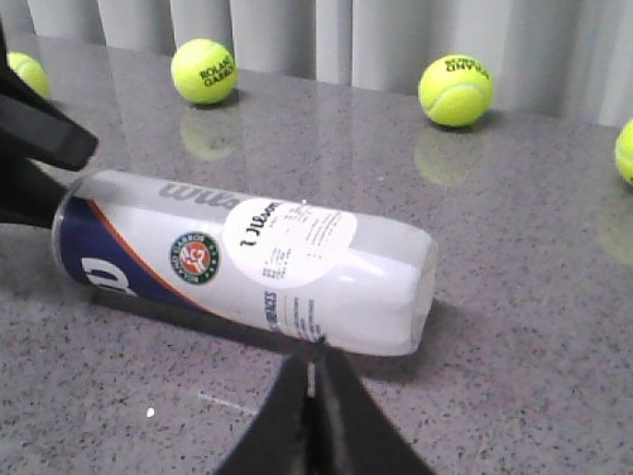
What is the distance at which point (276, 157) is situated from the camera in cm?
55.1

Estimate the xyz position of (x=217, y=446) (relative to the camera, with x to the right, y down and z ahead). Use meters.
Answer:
(-0.045, 0.096, 0.287)

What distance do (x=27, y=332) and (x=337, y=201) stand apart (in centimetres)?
23.5

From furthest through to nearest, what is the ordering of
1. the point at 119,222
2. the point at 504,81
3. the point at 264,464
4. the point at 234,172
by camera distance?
1. the point at 504,81
2. the point at 234,172
3. the point at 119,222
4. the point at 264,464

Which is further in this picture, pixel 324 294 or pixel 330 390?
pixel 324 294

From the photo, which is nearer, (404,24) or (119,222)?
(119,222)

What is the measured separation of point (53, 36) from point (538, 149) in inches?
29.23

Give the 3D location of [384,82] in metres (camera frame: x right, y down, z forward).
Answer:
(0.076, -0.172, 0.690)

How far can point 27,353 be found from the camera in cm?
34.0

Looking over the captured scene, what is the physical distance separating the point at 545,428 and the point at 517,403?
0.70 inches

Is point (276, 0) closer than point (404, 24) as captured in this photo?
No

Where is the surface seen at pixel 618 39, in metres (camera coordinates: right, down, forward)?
(0.273, -0.179, 0.570)

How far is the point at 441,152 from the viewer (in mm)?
552

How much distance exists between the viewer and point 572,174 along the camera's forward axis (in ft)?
1.674

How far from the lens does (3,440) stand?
0.291 metres

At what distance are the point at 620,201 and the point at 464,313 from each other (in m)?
0.192

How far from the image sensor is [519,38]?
59.6 cm

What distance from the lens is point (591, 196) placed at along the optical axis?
0.479 m

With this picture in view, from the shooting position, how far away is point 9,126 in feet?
1.003

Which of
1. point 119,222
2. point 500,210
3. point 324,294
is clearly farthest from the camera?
point 500,210

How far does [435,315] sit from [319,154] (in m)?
0.233

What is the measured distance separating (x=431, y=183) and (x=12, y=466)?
0.350 meters

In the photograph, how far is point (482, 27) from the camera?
60.9cm
